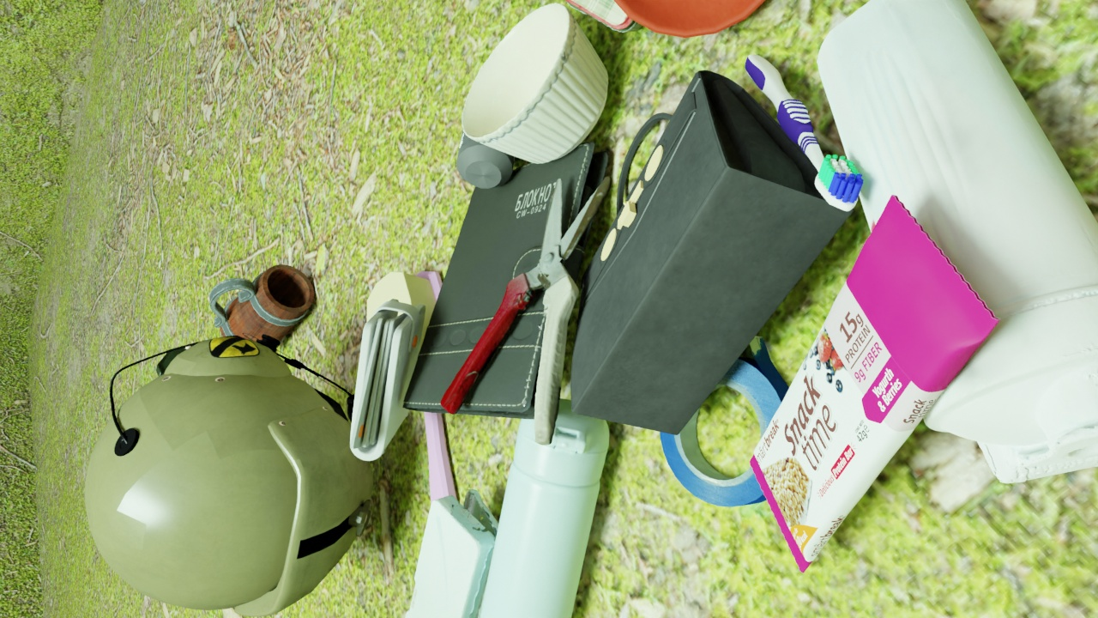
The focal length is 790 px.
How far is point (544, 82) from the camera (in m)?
0.556
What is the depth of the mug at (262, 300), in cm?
96.4
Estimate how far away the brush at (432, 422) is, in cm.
72.9
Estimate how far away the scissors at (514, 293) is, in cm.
52.2
